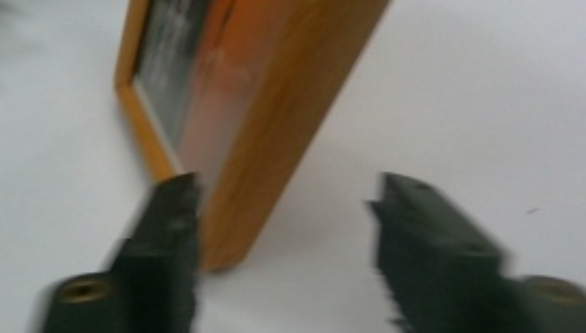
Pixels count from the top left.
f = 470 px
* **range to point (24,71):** 253 millimeters
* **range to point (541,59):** 262 millimeters
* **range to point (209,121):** 163 millimeters
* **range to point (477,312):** 77 millimeters
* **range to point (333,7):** 118 millimeters
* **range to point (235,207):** 154 millimeters
